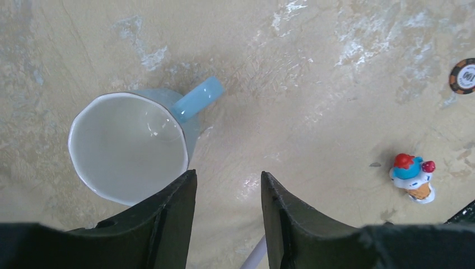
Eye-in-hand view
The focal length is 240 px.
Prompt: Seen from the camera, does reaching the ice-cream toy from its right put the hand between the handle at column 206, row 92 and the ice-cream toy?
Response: No

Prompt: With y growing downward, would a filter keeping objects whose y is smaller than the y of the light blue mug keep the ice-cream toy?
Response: No

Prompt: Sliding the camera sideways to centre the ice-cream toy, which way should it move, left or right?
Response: Right

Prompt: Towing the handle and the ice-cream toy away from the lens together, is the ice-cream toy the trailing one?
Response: No

